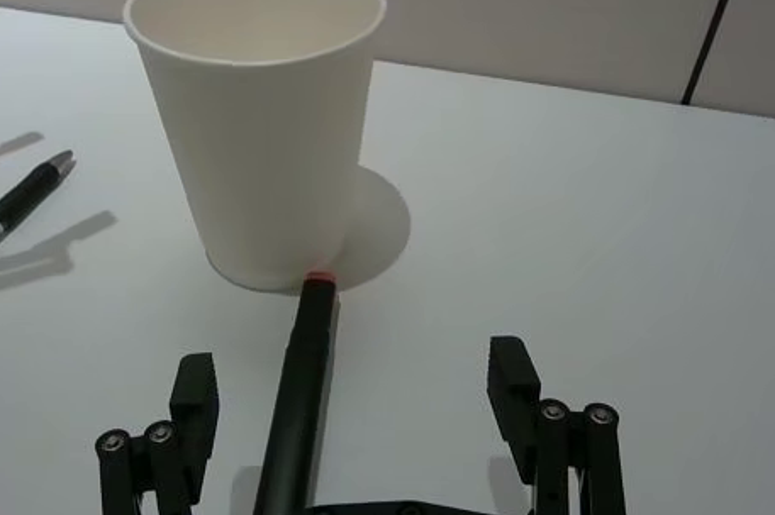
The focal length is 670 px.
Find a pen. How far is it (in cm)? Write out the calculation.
Position in the image: (294, 397)
Edge pixels: (277, 397), (326, 407)
Apparent size = √((326 - 277)² + (407 - 397)²) = 50 px
Physical size ≈ 1.6 cm
Depth = focal length × physical size / apparent size = 670 × 1.6 / 50 = 21.4 cm
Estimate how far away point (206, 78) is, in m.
0.195
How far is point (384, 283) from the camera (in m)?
0.278
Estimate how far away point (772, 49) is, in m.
0.349
